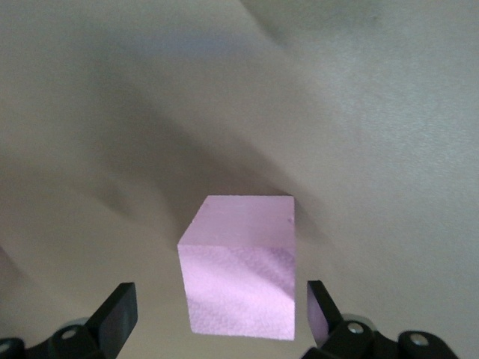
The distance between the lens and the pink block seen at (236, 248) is 140 mm.
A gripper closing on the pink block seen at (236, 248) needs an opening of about 57 mm.
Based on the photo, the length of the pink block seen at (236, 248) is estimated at 82 mm.
